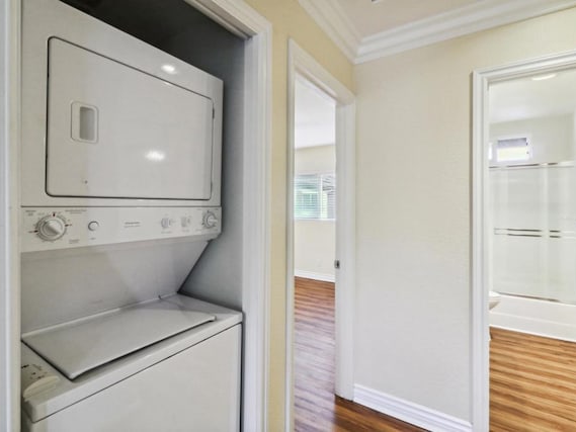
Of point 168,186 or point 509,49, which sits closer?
point 168,186

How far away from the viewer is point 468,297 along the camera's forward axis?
5.86 feet

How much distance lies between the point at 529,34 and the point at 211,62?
170cm

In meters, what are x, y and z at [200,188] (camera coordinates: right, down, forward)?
(-0.32, -0.10, 1.09)

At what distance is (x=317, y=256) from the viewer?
570 cm

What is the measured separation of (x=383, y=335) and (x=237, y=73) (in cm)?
185

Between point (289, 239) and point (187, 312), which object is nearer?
point (187, 312)

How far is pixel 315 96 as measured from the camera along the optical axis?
10.2ft

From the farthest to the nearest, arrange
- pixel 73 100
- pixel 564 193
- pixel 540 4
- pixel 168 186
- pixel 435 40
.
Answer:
pixel 564 193 > pixel 435 40 > pixel 540 4 > pixel 168 186 > pixel 73 100

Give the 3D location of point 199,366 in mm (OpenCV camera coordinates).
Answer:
(-282, 482, 949)

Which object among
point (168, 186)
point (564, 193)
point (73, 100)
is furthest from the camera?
point (564, 193)

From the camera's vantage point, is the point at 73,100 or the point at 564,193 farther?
the point at 564,193

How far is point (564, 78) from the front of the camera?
9.15ft

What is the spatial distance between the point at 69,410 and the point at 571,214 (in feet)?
15.8

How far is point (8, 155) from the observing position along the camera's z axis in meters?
0.52

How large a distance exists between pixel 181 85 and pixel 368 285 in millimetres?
1720

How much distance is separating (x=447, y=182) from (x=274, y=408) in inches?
61.4

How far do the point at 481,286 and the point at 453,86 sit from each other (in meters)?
1.19

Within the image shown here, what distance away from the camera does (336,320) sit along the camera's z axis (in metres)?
2.24

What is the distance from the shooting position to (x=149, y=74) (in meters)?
0.91

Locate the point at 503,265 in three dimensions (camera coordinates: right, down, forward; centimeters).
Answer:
(284, 65, 399)

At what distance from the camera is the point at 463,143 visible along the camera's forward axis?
1.79 metres

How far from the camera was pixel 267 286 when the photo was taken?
47.2 inches
